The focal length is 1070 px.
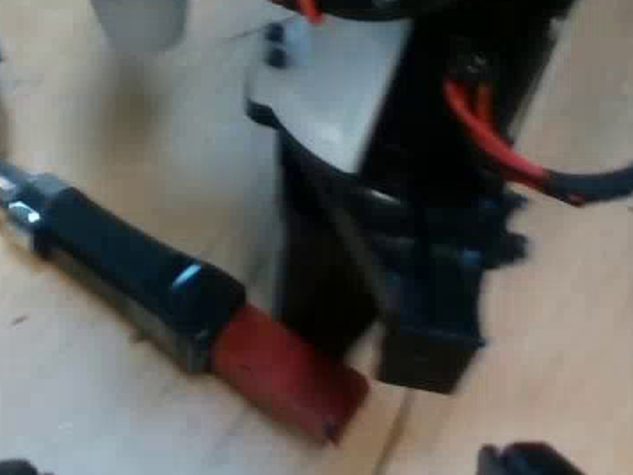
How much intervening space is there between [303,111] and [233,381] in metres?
0.113

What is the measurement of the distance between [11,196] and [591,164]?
0.211 m

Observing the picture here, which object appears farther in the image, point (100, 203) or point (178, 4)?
point (100, 203)

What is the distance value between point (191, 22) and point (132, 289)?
141mm

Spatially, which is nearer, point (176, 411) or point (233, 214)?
point (176, 411)

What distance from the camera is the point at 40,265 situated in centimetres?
35.5

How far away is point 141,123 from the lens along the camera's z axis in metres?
0.393

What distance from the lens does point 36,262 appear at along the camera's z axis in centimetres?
35.5

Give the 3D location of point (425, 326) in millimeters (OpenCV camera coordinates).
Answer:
(23, 19, 229)

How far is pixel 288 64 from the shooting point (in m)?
0.251

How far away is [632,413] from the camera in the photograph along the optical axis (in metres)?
0.355

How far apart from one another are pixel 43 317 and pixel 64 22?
5.12 inches

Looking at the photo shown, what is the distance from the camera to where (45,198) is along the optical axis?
344 millimetres

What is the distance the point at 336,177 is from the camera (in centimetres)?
24.8

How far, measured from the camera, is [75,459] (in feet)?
1.050

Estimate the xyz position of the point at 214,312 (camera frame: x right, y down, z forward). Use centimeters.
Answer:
(-3.0, 2.2, 31.9)
